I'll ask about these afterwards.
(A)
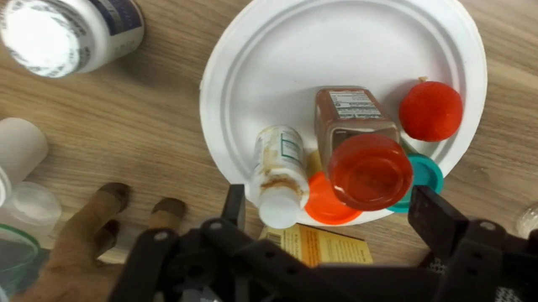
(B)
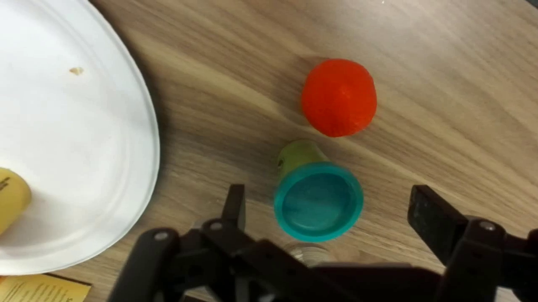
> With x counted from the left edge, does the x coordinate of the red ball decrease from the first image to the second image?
yes
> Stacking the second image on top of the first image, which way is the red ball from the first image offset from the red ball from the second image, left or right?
right
